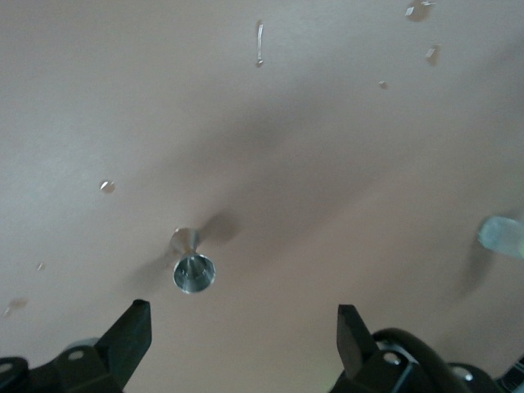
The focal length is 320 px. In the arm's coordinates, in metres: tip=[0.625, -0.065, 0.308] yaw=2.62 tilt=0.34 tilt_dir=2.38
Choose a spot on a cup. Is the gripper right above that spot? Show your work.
Cup: pixel (192, 266)
Spot straight below the gripper: (185, 209)
Error right in the picture ≈ -0.005 m (measured parallel to the ground, though from here the point appears right of the landing spot)
Error up in the picture ≈ -0.046 m
Picture right, in the arm's axes = (cos(yaw), sin(yaw)) = (cos(2.62), sin(2.62)) = (-0.867, 0.498)
Picture up, in the arm's axes = (-sin(yaw), cos(yaw)) = (-0.498, -0.867)
Move = error right × picture right + error up × picture up = -0.005 × (-0.867, 0.498) + (-0.046) × (-0.498, -0.867) = (0.027, 0.037) m
Target = tip + move = (0.625, -0.065) + (0.027, 0.037) = (0.652, -0.028) m
Distance to move = √(0.027² + 0.037²) = 0.046 m
Lined up (within 0.02 m)? 0.046 ≥ 0.02, so no
